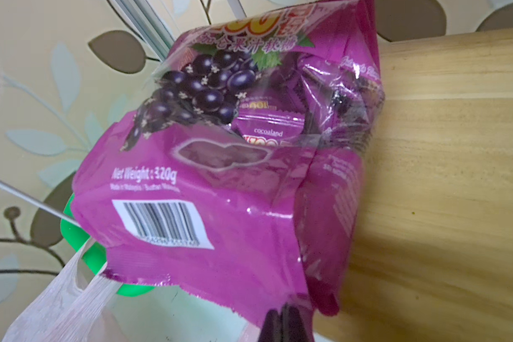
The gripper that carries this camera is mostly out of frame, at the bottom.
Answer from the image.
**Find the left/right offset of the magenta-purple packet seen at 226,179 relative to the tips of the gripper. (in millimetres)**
Should be 19 mm left.

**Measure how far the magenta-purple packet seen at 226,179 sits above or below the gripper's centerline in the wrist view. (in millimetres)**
That's 37 mm up, gripper frame.

